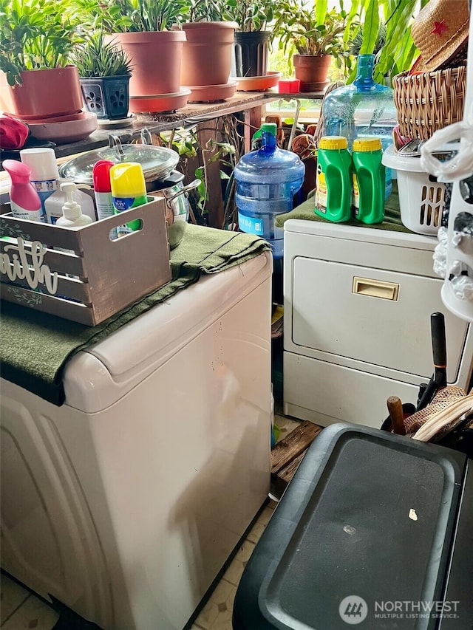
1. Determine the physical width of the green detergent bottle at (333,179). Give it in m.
0.11 metres
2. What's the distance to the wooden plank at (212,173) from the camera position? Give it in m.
2.60 metres
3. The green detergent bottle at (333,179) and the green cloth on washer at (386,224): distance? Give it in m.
0.21 metres
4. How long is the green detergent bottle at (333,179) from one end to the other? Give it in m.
0.27 metres
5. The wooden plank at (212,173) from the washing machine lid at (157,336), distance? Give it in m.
1.30 metres
